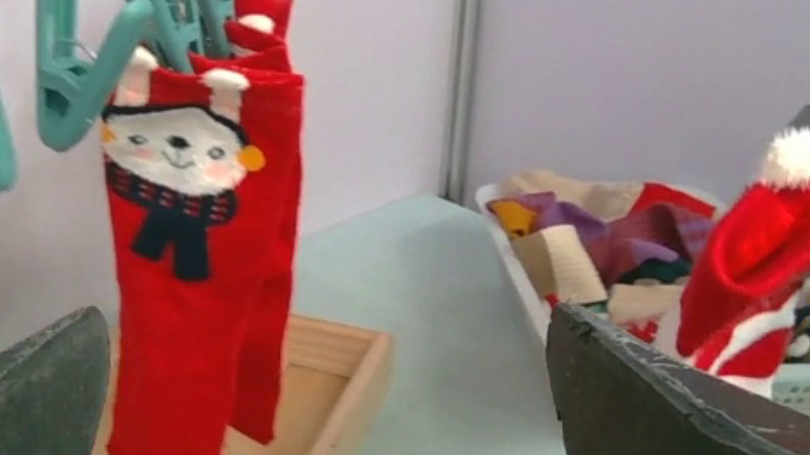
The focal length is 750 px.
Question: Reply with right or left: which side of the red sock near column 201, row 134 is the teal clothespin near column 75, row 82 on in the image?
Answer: left

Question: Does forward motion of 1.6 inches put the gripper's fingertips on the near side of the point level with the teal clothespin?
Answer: yes

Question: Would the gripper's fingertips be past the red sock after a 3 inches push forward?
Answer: no

